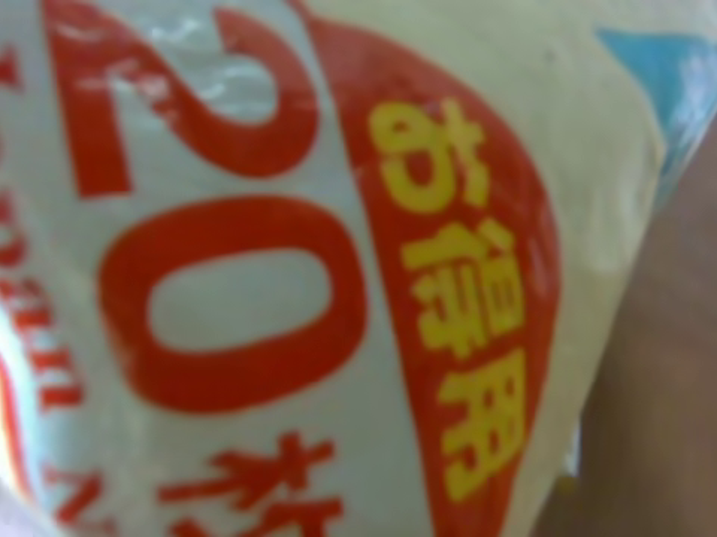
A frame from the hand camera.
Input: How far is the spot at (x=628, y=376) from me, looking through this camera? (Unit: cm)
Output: That's 26.7 cm.
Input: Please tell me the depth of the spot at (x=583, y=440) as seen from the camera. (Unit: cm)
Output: I'd estimate 25.4 cm.
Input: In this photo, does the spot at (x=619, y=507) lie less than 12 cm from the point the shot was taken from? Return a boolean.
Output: False
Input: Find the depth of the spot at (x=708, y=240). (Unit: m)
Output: I'd estimate 0.299 m.
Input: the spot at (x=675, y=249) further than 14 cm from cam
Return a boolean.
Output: True
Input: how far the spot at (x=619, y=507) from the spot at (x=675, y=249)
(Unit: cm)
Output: The distance is about 14.8 cm.
